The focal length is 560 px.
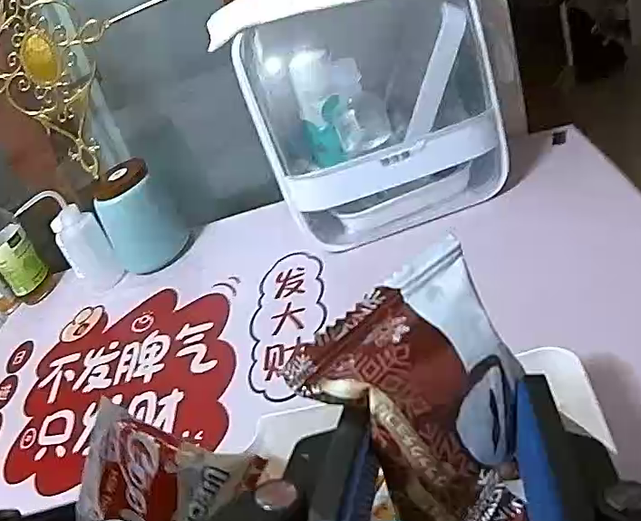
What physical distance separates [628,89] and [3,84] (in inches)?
96.09

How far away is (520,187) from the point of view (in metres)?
0.621

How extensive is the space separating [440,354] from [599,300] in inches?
16.15

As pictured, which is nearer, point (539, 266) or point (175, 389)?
point (539, 266)

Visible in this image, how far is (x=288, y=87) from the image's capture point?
55.8 centimetres

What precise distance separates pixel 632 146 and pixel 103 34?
6.155 ft

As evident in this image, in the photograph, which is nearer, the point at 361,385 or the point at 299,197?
the point at 361,385

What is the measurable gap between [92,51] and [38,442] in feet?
1.683

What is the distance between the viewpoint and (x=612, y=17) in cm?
250.0

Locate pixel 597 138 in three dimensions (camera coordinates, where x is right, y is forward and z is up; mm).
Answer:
(1074, 1950, 489)

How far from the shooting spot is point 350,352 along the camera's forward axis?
4.19 inches

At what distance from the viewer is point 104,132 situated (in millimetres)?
781

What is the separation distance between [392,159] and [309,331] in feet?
0.634

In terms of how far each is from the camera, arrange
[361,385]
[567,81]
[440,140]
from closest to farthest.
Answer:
[361,385], [440,140], [567,81]

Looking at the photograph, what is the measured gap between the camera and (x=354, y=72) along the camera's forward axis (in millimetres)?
538

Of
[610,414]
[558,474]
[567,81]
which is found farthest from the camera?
[567,81]

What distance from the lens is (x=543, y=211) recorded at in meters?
0.573

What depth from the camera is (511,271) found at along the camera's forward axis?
51.9 centimetres

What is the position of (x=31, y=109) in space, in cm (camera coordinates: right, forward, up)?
(-45.6, 74.8, 22.0)

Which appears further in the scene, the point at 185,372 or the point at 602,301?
the point at 185,372

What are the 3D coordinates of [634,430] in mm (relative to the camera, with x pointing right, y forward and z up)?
(221, 341, -128)

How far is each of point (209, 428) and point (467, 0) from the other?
0.479m

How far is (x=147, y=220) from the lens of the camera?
728 mm
